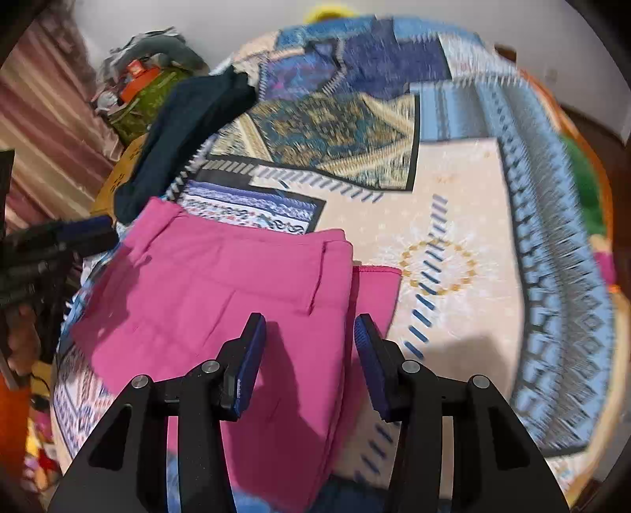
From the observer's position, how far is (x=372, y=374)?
0.271ft

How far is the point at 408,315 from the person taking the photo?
13.3cm

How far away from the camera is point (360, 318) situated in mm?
109

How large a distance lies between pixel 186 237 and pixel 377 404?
17.9cm

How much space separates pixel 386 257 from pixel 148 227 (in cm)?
21.5

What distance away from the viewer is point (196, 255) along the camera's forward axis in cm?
16.8

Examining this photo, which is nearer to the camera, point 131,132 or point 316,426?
point 316,426

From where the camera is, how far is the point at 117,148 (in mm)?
1229

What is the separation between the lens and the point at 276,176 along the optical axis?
235 millimetres

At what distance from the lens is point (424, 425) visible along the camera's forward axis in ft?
0.16

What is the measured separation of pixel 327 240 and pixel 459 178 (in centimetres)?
14.0

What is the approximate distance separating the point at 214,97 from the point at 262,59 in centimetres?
26.8

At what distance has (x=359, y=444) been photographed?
0.333ft

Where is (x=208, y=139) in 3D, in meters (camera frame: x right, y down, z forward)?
(-0.129, -0.159, 0.270)

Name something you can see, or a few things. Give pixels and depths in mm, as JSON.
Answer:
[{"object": "pants", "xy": [221, 284], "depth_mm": 150}]

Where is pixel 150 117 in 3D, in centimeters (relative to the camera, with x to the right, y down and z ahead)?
(-98.1, -90.1, 108.8)

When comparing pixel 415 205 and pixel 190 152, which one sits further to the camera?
pixel 190 152

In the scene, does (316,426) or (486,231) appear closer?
(316,426)
